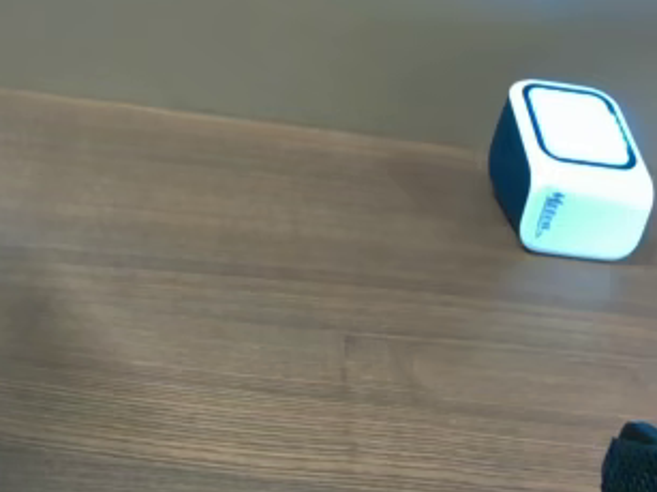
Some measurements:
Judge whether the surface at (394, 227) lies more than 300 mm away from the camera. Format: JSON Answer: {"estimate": true}
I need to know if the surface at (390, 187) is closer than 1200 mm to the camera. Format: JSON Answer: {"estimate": true}
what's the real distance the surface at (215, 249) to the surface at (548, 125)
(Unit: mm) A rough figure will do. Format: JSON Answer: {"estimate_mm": 259}
